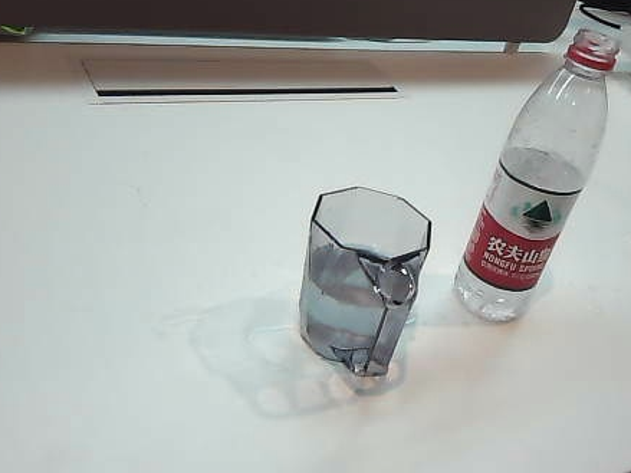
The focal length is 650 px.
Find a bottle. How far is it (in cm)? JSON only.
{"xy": [531, 204], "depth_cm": 46.3}
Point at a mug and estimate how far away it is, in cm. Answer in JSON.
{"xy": [358, 283], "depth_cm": 40.4}
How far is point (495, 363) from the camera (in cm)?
49.7
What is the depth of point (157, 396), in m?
0.40
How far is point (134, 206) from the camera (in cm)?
55.2
